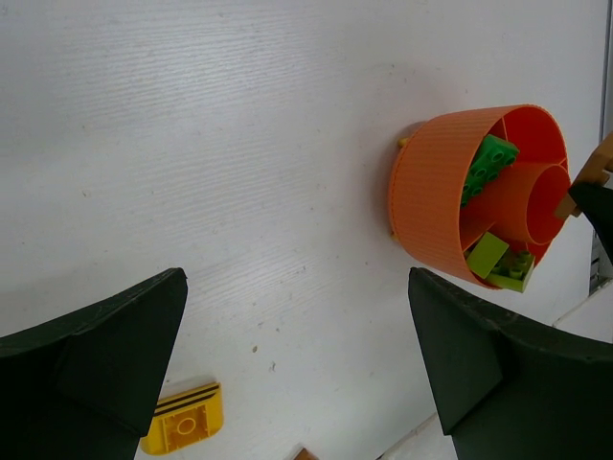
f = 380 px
Should the TCP slide left or right to align with the yellow lego located at (188, 417)?
left
